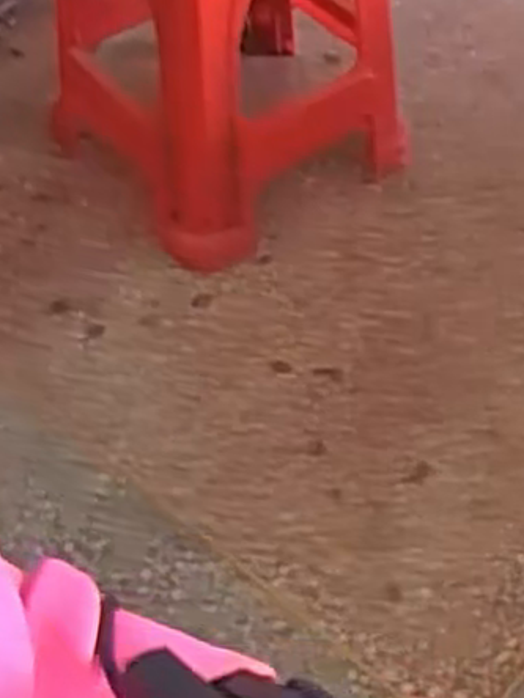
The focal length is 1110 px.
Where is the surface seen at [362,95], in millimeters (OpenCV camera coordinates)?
(147, -372, 1620)

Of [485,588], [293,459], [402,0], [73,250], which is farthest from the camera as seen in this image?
[402,0]

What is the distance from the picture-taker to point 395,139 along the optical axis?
1674mm

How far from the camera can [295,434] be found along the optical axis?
1394 millimetres

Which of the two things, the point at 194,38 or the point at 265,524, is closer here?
the point at 265,524

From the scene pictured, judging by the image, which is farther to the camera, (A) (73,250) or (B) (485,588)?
(A) (73,250)

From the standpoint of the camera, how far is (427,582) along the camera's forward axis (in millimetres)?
1240

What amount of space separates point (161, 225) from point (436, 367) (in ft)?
1.569

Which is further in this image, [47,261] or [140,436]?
[47,261]

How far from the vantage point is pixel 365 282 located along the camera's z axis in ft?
5.158

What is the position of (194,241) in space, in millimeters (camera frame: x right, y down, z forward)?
(-98, -158, 1648)

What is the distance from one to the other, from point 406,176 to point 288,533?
691 millimetres

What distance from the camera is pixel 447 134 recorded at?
1.854 metres

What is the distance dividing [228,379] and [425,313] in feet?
0.935

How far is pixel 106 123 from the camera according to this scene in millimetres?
1709

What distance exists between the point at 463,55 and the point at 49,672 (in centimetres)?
180.4

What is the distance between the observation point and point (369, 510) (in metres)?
1.311

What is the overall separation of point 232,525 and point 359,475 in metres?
0.167

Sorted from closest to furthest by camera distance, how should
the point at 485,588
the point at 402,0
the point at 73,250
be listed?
the point at 485,588
the point at 73,250
the point at 402,0

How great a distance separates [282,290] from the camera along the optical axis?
1562 millimetres

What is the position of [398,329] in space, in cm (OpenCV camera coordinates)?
(18.5, -2.7, 149.9)

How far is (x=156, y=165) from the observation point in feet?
5.518

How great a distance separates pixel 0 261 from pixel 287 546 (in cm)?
64.2
